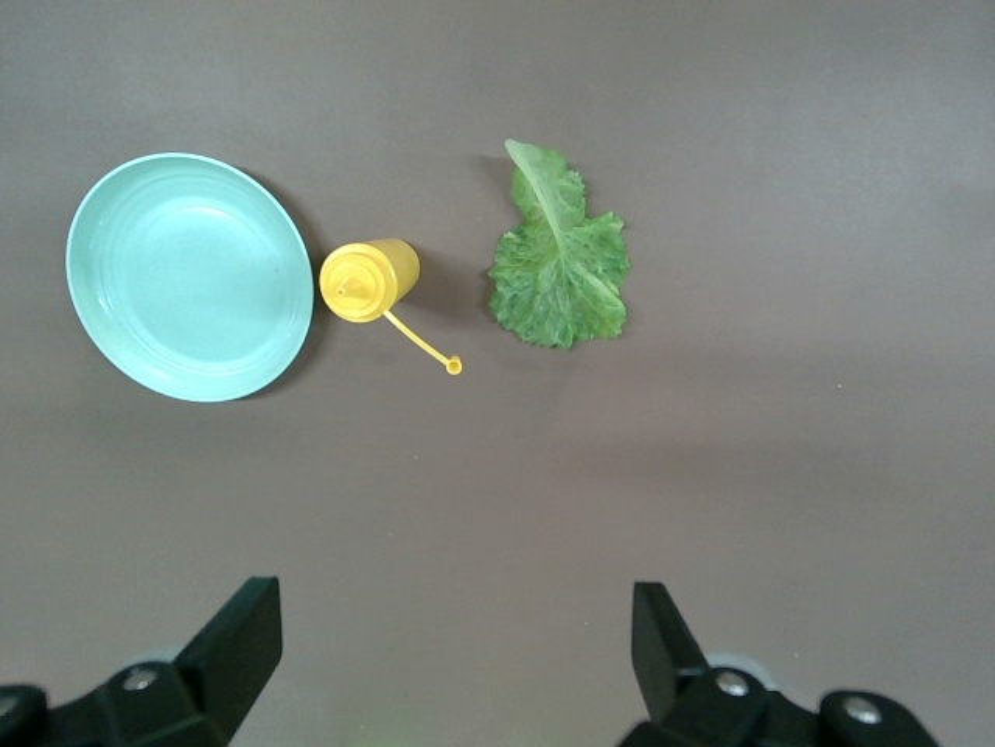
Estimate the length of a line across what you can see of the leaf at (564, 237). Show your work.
True size ≈ 14.1 cm
Edge pixels: (550, 345), (573, 171)
Size in the image = √((573 − 550)² + (345 − 171)²) = 176 px
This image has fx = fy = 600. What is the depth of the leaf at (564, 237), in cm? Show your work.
Depth = focal length × true size / size in the image = 600 × 14.1 / 176 = 48.1 cm
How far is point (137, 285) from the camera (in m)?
0.498
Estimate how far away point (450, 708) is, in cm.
62.2
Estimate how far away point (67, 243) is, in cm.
46.9
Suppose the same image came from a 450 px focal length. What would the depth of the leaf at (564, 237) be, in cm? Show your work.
Depth = focal length × true size / size in the image = 450 × 14.1 / 176 = 36.1 cm
